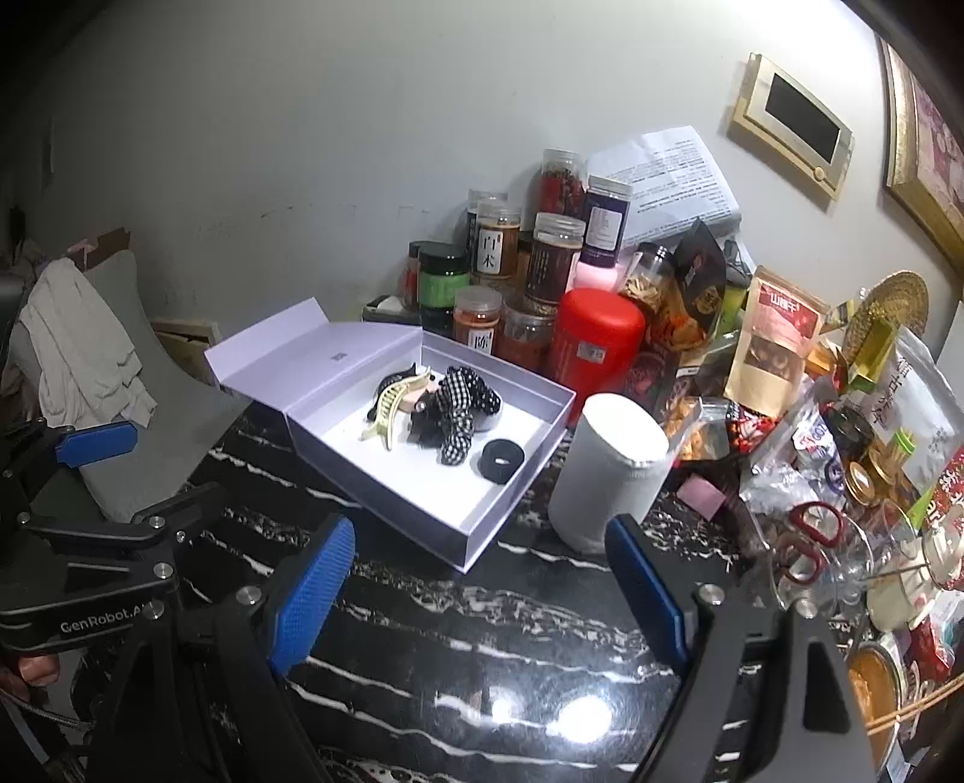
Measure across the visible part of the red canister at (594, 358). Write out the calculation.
Real span ≈ 9.4 cm
Edge pixels: (550, 350), (631, 366)
Apparent span = √((631 − 550)² + (366 − 350)²) = 83 px
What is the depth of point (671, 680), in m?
0.22
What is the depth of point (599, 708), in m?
0.21
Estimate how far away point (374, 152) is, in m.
0.49
